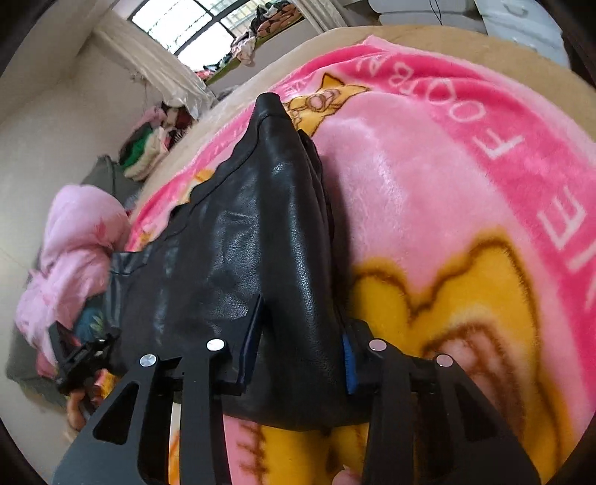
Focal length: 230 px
Which one's nearer, the spot at pixel (207, 123) or the spot at pixel (298, 246)?
The spot at pixel (298, 246)

For this image, determine the depth of the spot at pixel (143, 273). (in inches)
Approx. 11.9 inches

From the camera, how far is the spot at pixel (133, 88) (inches)?
Approx. 69.9 inches

What's the camera's distance to the spot at pixel (126, 270) (inches)?
Approx. 13.3 inches

When you look at this photo, can you tell me which of the two, the spot at pixel (391, 235) or the spot at pixel (121, 164), is positioned farther away from the camera that took it?
The spot at pixel (121, 164)

How far off is the spot at pixel (121, 164) from the spot at pixel (143, 273) (inches)?
Approx. 87.3 inches

